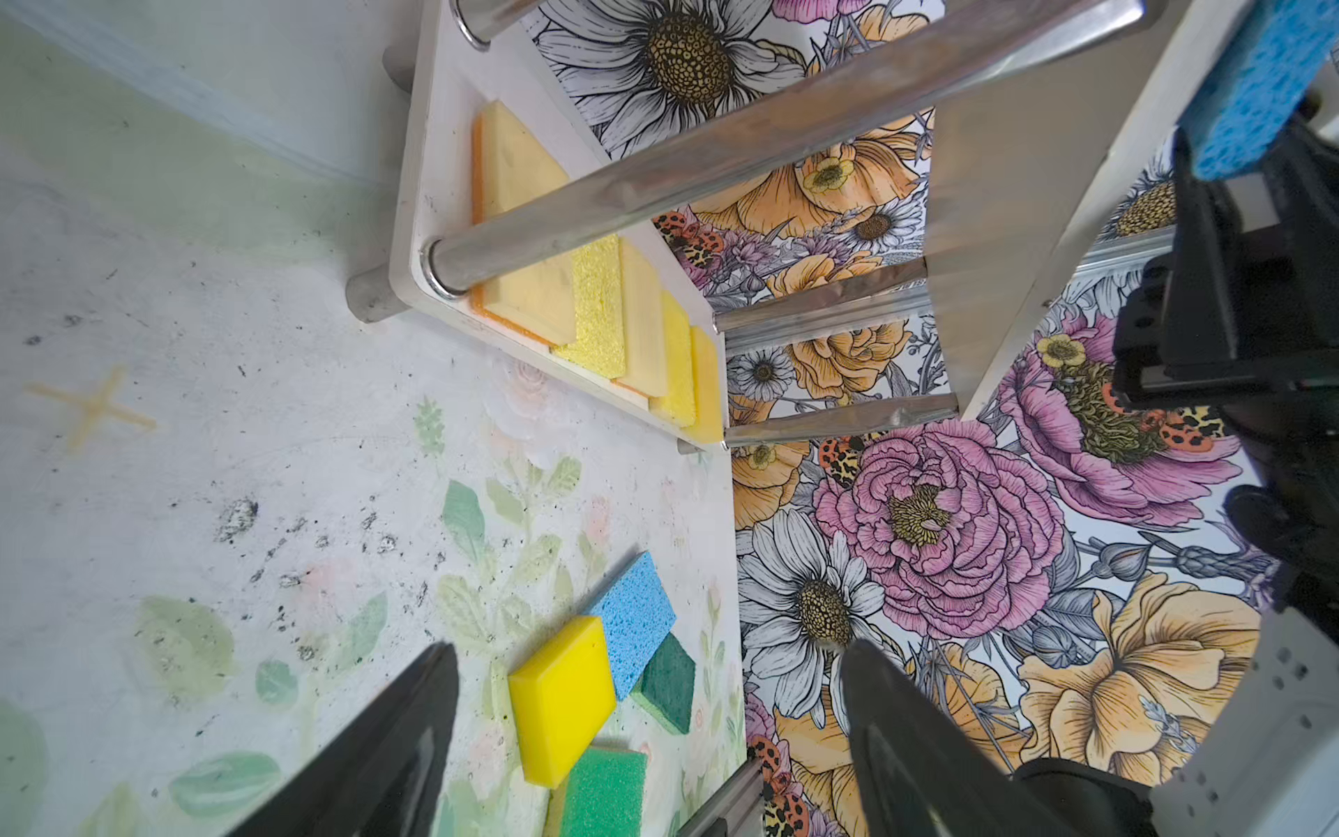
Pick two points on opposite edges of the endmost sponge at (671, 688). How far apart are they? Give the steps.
Actual size ≈ 7.4 cm
Endpoints: (656, 719), (689, 656)
Apparent size = √((689 - 656)² + (719 - 656)²) = 71 px
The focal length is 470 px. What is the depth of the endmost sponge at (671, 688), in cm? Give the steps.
Depth = focal length × actual size / apparent size = 470 × 7.4 / 71 = 49.0 cm
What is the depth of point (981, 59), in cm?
13.3
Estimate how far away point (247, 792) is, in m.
0.19
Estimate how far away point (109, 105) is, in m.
0.18
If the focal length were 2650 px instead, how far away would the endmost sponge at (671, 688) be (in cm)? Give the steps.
Depth = focal length × actual size / apparent size = 2650 × 7.4 / 71 = 276.2 cm
